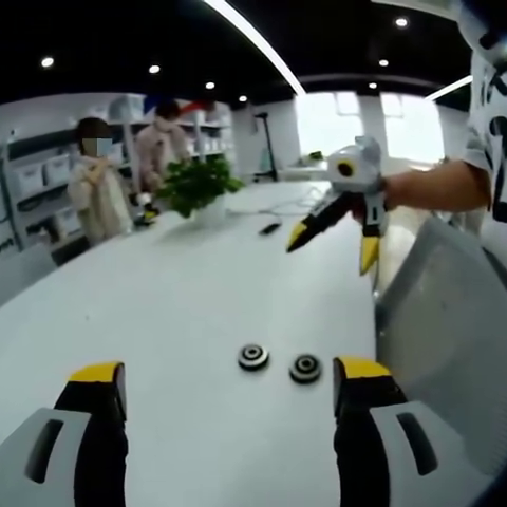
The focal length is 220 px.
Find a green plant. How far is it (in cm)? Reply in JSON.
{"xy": [192, 184], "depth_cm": 83.7}
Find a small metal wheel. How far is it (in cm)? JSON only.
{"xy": [254, 358], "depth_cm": 28.4}
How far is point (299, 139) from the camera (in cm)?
420.7
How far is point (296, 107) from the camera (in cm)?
396.2
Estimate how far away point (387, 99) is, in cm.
294.5
